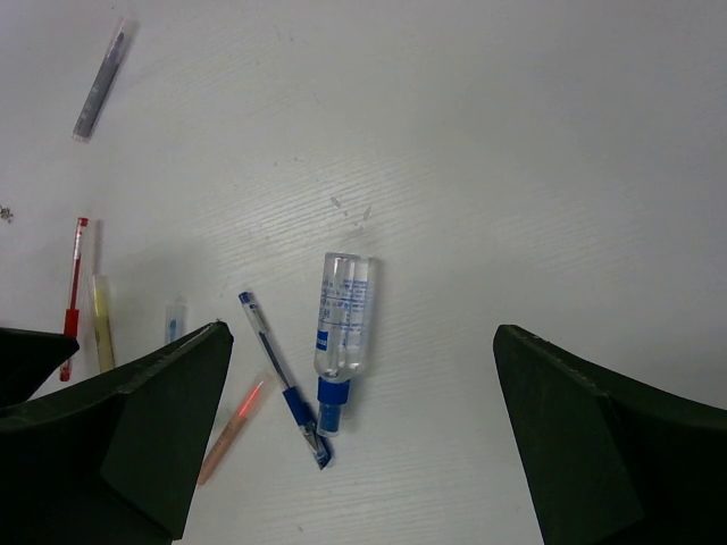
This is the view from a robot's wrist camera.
**Is the grey pen at x=122, y=36 farther than 80 cm from the gripper's fingertips by straight-line distance?**
No.

**Across the image, toward the grey pen at x=122, y=36, which way does the blue pen at x=301, y=411 need to go? Left or right?**
Left.

**Which way, left or right, should the orange pen at x=258, y=391 be dragged across the image to reach the grey pen at x=122, y=36?**
Left.

